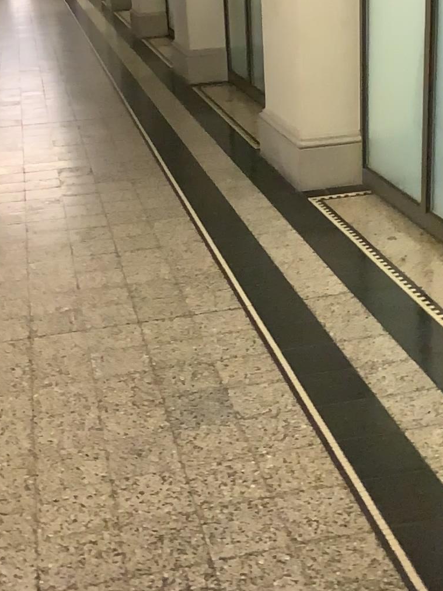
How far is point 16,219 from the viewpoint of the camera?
15.4 ft

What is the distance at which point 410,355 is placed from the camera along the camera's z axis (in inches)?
123

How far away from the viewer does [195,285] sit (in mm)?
3814

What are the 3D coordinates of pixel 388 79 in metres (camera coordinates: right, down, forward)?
(0.85, -1.10, 4.70)

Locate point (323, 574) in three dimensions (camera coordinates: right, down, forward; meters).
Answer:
(0.23, 0.64, 2.17)

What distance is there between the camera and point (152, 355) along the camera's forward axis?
325 centimetres

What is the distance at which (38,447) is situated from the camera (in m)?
2.74

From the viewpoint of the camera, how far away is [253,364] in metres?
3.16

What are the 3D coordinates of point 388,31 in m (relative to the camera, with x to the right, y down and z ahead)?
(0.84, -1.33, 4.63)

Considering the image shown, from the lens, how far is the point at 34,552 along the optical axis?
2.31 m

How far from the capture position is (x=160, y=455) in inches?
105

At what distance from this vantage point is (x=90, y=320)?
355 cm

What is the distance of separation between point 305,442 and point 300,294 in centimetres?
108
